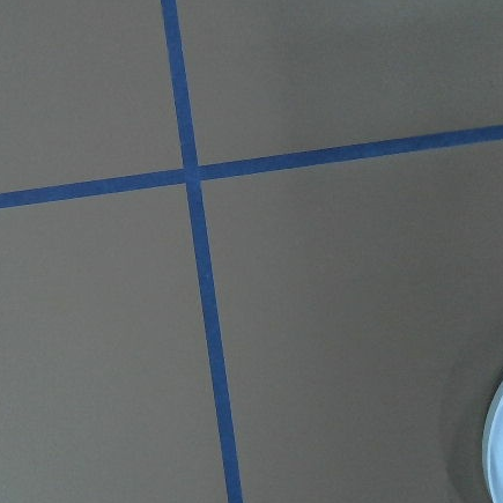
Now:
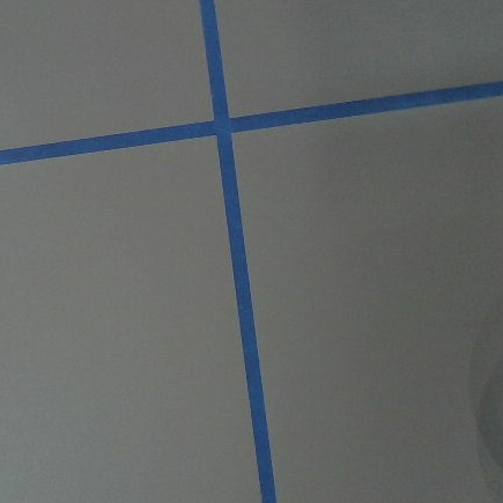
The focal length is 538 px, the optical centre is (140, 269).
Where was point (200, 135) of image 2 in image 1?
[169, 183]
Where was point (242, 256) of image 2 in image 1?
[213, 305]
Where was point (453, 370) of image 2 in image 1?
[425, 418]
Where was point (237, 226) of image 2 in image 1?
[208, 274]
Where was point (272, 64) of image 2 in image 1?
[240, 111]
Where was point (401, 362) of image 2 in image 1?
[374, 411]
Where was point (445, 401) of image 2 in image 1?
[418, 449]
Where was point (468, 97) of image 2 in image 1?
[435, 145]
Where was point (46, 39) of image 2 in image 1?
[10, 85]
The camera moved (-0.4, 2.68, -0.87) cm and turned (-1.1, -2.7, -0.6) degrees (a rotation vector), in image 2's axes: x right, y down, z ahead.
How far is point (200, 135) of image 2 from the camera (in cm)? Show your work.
Same point in image 1: (169, 183)
Lens distortion: small
With the camera's turn undone = (169, 183) rotated by (1.1, 2.7, 0.6) degrees = (196, 172)
Shift in y = 172 - 135 = 37 px
Pixels from centre = 172 - 269 = -97 px
Depth = (focal length * move down - pixels from centre * move ahead) / shift = (538 * 2.68 - (-97) * (-0.87)) / 37 = (1441.84 - 84.39) / 37 = 1357.45 / 37 = 36.7 cm
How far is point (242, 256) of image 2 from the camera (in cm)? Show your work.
Same point in image 1: (213, 305)
Lens distortion: small
With the camera's turn undone = (213, 305) rotated by (1.1, 2.7, 0.6) degrees = (239, 296)
Shift in y = 296 - 256 = 40 px
Pixels from centre = 296 - 269 = 27 px
Depth = (focal length * move down - pixels from centre * move ahead) / shift = (538 * 2.68 - 27 * (-0.87)) / 40 = (1441.84 - (-23.49)) / 40 = 1465.33 / 40 = 36.6 cm
